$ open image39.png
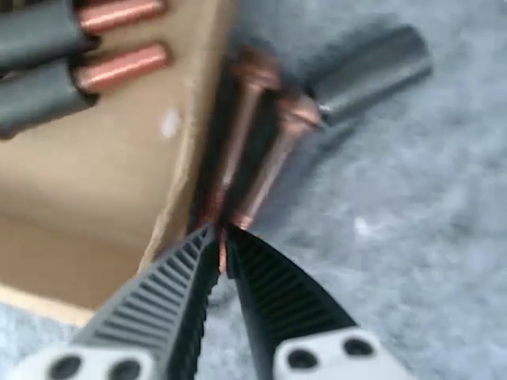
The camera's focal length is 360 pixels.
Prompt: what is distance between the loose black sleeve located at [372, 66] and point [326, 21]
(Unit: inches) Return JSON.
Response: {"value_in": 1.0}

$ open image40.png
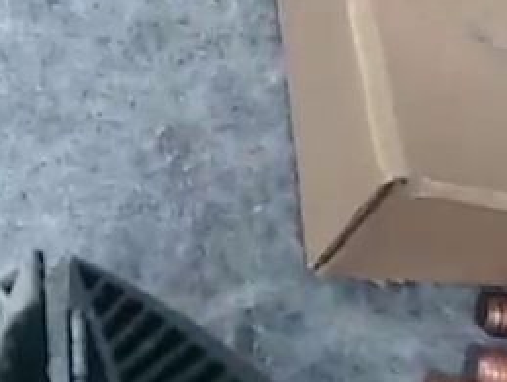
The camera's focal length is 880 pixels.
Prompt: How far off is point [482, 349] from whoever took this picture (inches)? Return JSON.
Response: {"value_in": 7.7}

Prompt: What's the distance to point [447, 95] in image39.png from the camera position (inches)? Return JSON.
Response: {"value_in": 4.8}

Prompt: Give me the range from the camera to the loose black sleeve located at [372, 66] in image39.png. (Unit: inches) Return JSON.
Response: {"value_in": 4.4}

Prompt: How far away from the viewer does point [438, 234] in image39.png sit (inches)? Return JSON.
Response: {"value_in": 5.2}

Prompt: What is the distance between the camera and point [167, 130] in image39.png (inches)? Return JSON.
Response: {"value_in": 5.3}

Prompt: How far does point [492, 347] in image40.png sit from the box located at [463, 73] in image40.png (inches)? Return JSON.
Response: {"value_in": 2.9}

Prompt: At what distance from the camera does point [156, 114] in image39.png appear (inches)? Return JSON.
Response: {"value_in": 5.3}

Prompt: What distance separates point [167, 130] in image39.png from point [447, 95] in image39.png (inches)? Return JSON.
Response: {"value_in": 3.9}

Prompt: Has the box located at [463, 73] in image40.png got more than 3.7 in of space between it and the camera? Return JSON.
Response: {"value": true}

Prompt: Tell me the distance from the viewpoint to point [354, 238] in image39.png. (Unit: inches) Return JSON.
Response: {"value_in": 5.3}

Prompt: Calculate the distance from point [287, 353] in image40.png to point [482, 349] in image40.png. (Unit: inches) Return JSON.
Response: {"value_in": 1.6}

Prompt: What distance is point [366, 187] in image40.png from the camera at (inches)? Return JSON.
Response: {"value_in": 6.4}

